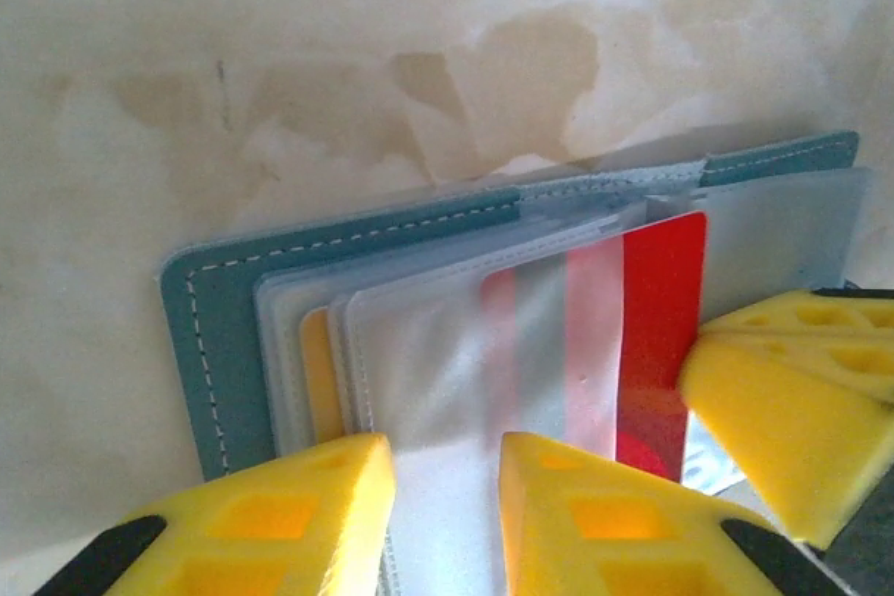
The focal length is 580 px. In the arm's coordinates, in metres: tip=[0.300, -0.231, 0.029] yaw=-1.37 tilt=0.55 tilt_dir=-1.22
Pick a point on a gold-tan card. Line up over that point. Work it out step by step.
Gold-tan card: at (316, 378)
Where the gripper would land: (424, 441)
Error right in the image ≈ -0.016 m
Error up in the image ≈ 0.017 m
Image right, in the arm's axes = (cos(yaw), sin(yaw)) = (cos(-1.37), sin(-1.37)) = (0.199, -0.980)
Image up, in the arm's axes = (-sin(yaw), cos(yaw)) = (0.980, 0.199)
Move = error right × image right + error up × image up = -0.016 × (0.199, -0.980) + 0.017 × (0.980, 0.199) = (0.013, 0.019) m
Target = tip + move = (0.300, -0.231) + (0.013, 0.019) = (0.313, -0.212) m
Distance to move = √(0.013² + 0.019²) = 0.023 m
Lined up already (within 0.02 m)? 0.023 ≥ 0.02, so no
